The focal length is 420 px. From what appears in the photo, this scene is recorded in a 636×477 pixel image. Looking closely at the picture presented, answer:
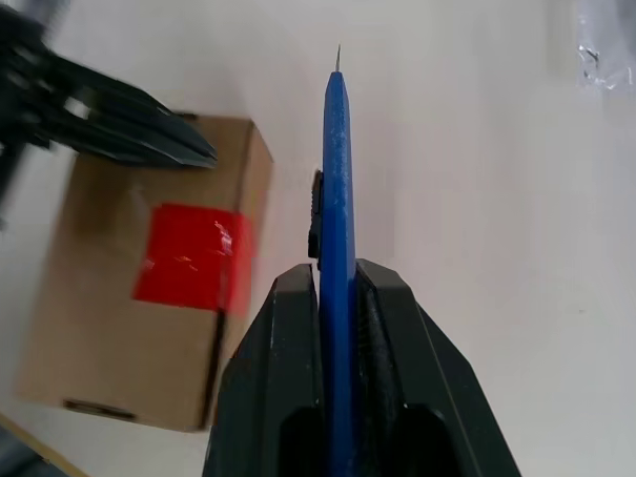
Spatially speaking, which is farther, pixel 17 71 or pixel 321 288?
pixel 17 71

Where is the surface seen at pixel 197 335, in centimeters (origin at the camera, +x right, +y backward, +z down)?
(-4.4, -15.1, 3.6)

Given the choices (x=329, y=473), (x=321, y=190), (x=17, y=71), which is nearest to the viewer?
(x=329, y=473)

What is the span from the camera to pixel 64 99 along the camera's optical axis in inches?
6.48

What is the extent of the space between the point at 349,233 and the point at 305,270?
12 millimetres

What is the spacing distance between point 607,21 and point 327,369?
28.1 centimetres

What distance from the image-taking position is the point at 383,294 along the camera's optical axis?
0.072 metres

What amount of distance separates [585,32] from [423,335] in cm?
26.3

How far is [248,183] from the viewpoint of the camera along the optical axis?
0.606ft

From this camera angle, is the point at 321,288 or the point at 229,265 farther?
the point at 229,265

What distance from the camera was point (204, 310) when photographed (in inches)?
6.11

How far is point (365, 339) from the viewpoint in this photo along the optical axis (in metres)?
0.072

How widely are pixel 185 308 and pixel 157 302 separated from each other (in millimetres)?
12

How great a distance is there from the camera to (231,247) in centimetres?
16.7

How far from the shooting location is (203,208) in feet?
0.565

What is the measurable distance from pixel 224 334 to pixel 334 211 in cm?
8.7

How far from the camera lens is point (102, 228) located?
17.2cm

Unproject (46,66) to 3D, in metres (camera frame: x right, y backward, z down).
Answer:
(-0.106, -0.158, -0.067)

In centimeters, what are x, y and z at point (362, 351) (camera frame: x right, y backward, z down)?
(0.8, -7.2, 2.0)

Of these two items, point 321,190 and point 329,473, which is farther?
point 321,190

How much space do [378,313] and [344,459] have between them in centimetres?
2.3

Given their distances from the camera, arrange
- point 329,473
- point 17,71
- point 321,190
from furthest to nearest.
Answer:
point 17,71 → point 321,190 → point 329,473

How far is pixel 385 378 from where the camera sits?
0.205 ft
